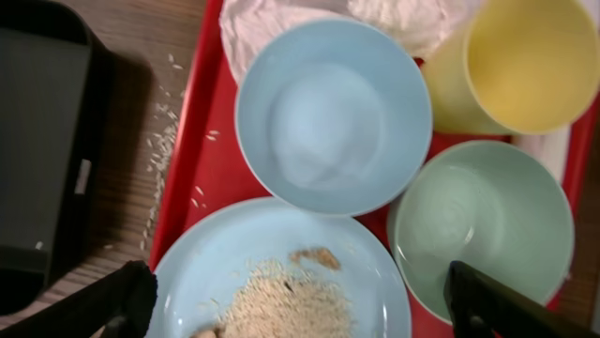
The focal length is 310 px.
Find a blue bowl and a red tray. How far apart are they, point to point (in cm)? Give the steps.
Blue bowl: pixel (334, 106), depth ≈ 22.7 cm
Red tray: pixel (209, 167), depth ≈ 22.2 cm
Offset across the image ≈ 10.2 cm
Depth offset = 22.7 - 22.2 = 0.5 cm
Distance = √(offset across the image² + depth offset²) = √(10.2² + 0.5²) = 10.2 cm
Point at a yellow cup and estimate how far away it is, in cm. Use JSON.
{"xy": [511, 71], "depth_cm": 20.3}
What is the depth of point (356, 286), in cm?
22.6
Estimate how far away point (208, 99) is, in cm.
22.0
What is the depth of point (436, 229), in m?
0.235
